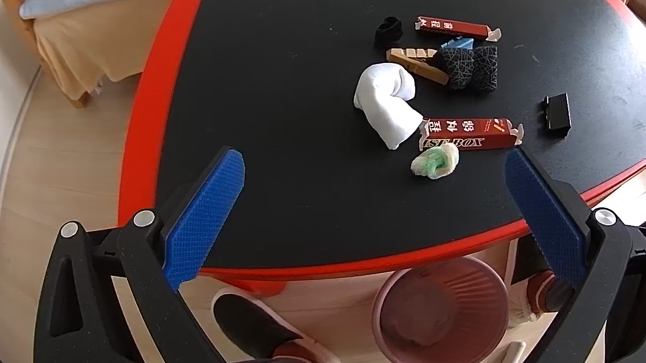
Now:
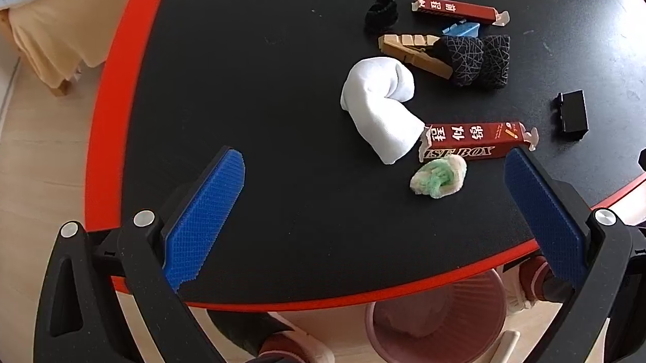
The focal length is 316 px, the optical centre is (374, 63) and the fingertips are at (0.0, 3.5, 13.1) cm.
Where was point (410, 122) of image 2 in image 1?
[410, 113]
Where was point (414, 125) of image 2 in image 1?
[414, 116]
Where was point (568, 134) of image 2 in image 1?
[553, 131]
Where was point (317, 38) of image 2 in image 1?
[333, 51]
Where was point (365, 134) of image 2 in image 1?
[372, 122]
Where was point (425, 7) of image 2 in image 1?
[426, 26]
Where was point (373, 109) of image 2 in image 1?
[380, 101]
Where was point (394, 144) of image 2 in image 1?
[397, 130]
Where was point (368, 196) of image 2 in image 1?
[375, 177]
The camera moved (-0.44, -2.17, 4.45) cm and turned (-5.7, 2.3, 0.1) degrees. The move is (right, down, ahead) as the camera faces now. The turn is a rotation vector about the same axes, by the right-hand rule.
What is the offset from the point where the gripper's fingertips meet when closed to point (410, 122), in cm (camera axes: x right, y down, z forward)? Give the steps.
Same point in image 1: (410, 113)
Lens distortion: small
With the camera's turn undone = (410, 113) rotated by (5.7, -2.3, -0.1) degrees = (397, 81)
Shift in y = 81 - 122 = -41 px
Pixels from centre = 81 - 63 = 18 px
Depth = (focal length · move down - pixels from centre · move ahead) / shift = (316 · (-2.17) - 18 · 4.45) / (-41) = (-685.72 - 80.1) / (-41) = -765.82 / (-41) = 18.7 cm
Right of the camera = (x - centre x) · depth / focal length = (410 - 374) · 18.7 / 316 = 2.1 cm
Down from the camera = (y - centre y) · depth / focal length = (122 - 63) · 18.7 / 316 = 3.5 cm
From the fingertips = (right, down, depth) - fingertips = (2.1, 3.5, 18.7) - (0.0, 3.5, 13.1) = (2.1, 0.0, 5.6) cm
If I closed now, would that point be between the fingertips? no
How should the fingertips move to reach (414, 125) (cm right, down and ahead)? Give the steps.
Same point in image 1: (414, 116)
Lens distortion: small
With the camera's turn undone = (414, 116) rotated by (5.7, -2.3, -0.1) degrees = (401, 84)
Shift in y = 84 - 125 = -41 px
Pixels from centre = 84 - 63 = 21 px
Depth = (focal length · move down - pixels from centre · move ahead) / shift = (316 · (-2.17) - 21 · 4.45) / (-41) = (-685.72 - 93.45) / (-41) = -779.17 / (-41) = 19.0 cm
Right of the camera = (x - centre x) · depth / focal length = (414 - 374) · 19.0 / 316 = 2.4 cm
Down from the camera = (y - centre y) · depth / focal length = (125 - 63) · 19.0 / 316 = 3.7 cm
From the fingertips = (right, down, depth) - fingertips = (2.4, 3.7, 19.0) - (0.0, 3.5, 13.1) = (2.4, 0.2, 5.9) cm
If I closed now, would that point be between the fingertips? no
